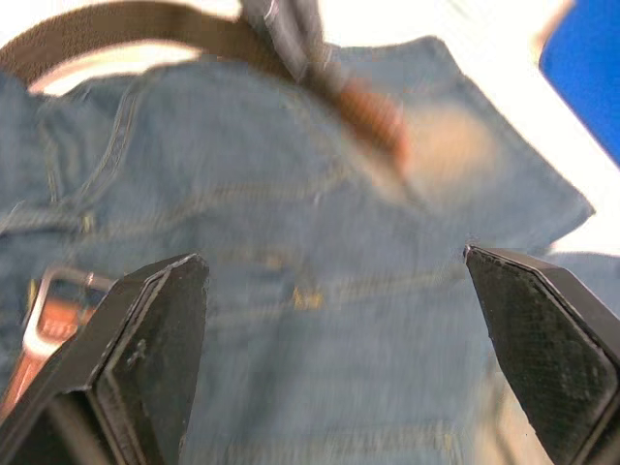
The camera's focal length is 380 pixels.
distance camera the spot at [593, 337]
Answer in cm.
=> 6.1 centimeters
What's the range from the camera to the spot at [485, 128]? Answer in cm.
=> 38.7 centimeters
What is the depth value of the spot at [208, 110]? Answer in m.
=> 0.288 meters
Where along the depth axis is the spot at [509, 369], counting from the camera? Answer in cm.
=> 8.6 centimeters
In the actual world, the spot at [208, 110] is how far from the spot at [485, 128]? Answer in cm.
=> 27.6 centimeters
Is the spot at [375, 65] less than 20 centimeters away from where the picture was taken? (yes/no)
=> no
